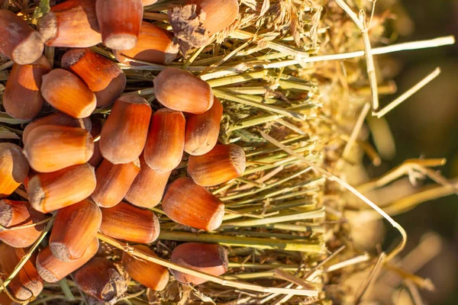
**How far from the camera would you say the nut husk near (57, 147) is? Measure in cm. Leave out the unit.**
19.7

**How far from the camera would you say pixel (14, 210) is? Measure in cm. Leave out the unit.**
20.9

**How far from the camera would you say the thin twig near (201, 274) is? Measure in cm. Leave out the unit.**
21.9

**How far from the camera would you say the green stalk near (244, 242) is? Measure in cm. Leave out the unit.**
23.2

